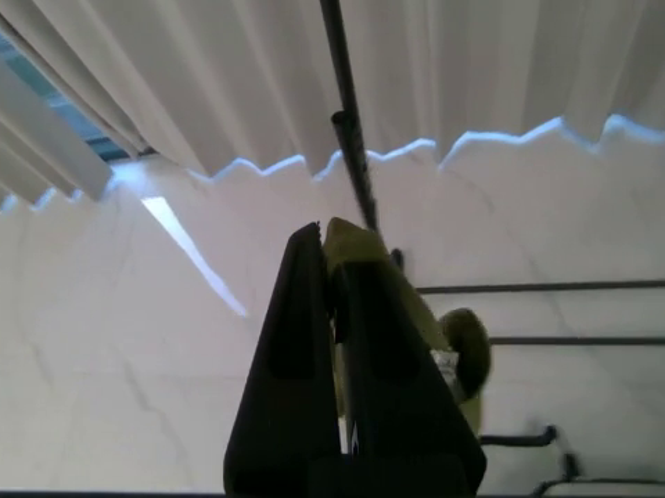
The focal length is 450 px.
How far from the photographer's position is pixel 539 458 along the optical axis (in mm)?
1023

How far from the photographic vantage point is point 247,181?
1.590 meters

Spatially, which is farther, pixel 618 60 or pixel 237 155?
pixel 237 155

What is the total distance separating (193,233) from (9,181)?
0.837 m

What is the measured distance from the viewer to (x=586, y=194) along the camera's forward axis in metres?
1.316

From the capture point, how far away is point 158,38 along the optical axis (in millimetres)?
1186

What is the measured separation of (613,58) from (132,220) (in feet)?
5.025

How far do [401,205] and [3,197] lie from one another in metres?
1.635

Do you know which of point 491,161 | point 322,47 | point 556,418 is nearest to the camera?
point 556,418

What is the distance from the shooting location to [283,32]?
1159 millimetres

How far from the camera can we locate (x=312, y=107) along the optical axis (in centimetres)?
137.2

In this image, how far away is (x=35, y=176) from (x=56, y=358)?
76.6cm

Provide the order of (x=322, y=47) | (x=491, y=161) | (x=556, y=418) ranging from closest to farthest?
(x=556, y=418) < (x=322, y=47) < (x=491, y=161)

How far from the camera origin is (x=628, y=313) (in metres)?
1.140

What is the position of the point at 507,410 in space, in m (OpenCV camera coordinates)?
(0.401, 0.374, 1.081)

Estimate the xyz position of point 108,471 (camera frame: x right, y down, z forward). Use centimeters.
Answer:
(-60.8, 60.7, 116.0)

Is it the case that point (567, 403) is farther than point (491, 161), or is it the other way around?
point (491, 161)

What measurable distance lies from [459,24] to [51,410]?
1.572 m

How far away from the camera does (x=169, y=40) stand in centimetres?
120.1

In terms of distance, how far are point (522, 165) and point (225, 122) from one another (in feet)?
3.062

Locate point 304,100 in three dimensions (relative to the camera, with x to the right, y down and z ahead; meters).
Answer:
(-0.087, -0.442, 1.340)

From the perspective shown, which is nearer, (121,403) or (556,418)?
(556,418)

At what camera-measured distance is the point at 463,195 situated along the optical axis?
1393 millimetres
